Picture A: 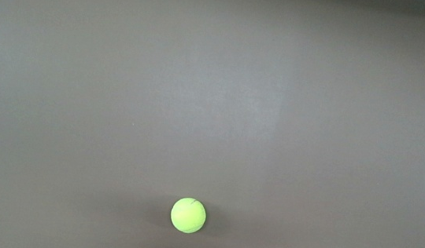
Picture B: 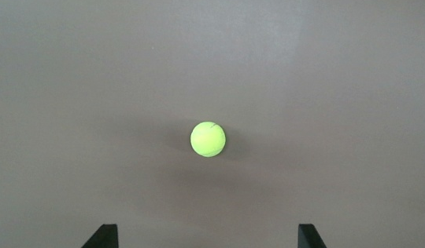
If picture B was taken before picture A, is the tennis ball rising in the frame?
no
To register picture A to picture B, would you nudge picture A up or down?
up
